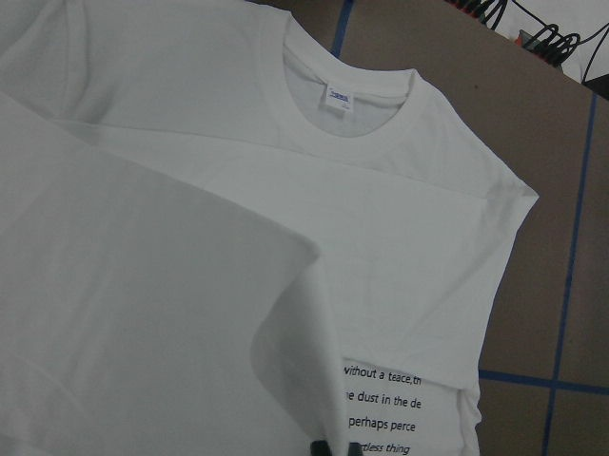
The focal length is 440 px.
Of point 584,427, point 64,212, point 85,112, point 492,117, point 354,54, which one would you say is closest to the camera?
point 64,212

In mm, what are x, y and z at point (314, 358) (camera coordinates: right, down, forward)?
(4, 50, 172)

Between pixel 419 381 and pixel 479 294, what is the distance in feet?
0.394

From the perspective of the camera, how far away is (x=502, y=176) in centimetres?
52.6

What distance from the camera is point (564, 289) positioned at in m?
0.571

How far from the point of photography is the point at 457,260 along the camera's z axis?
0.487 metres

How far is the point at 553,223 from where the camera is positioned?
1.857ft

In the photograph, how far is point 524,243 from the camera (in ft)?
1.776

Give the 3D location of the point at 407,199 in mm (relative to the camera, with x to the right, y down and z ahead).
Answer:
(107, -32, 463)

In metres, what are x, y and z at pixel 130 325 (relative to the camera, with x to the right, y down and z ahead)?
(-0.115, 0.063, 0.294)

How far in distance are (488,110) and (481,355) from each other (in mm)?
286

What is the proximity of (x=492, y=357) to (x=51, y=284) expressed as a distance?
0.454 meters

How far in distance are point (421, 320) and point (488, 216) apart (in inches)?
5.93

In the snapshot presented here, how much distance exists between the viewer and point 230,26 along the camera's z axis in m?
0.386

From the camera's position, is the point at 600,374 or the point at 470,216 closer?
the point at 470,216

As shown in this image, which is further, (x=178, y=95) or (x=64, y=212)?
(x=178, y=95)

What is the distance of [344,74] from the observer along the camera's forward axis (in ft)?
1.432

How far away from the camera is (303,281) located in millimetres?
204

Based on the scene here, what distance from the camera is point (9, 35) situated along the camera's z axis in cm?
31.4

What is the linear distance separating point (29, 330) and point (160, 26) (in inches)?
9.88

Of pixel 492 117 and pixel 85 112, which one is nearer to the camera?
pixel 85 112

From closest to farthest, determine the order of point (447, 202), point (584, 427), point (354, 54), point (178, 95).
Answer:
point (178, 95) → point (354, 54) → point (447, 202) → point (584, 427)

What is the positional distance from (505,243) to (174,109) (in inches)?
15.44
